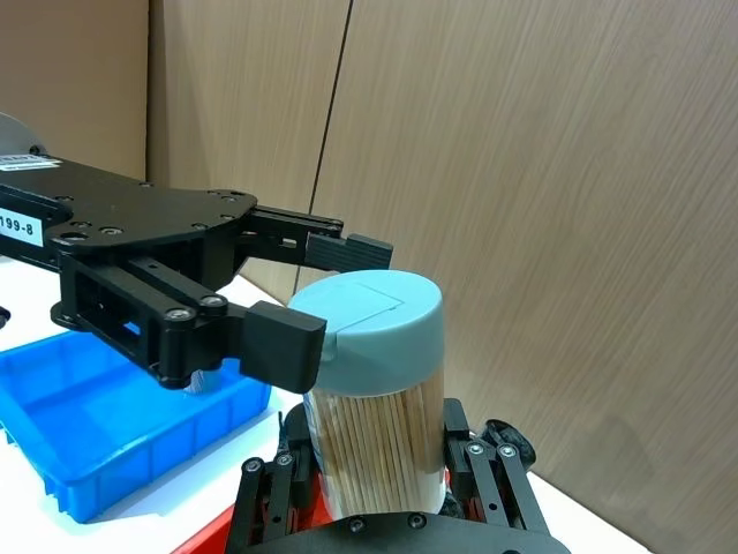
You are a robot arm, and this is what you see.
From the camera's viewpoint, the farther of the surface at [270, 244] and the surface at [569, 308] is the surface at [569, 308].
Measured from the camera, the surface at [659, 70] is 395 millimeters away.
Looking through the camera, the surface at [208, 489] is about 437 millimeters away.
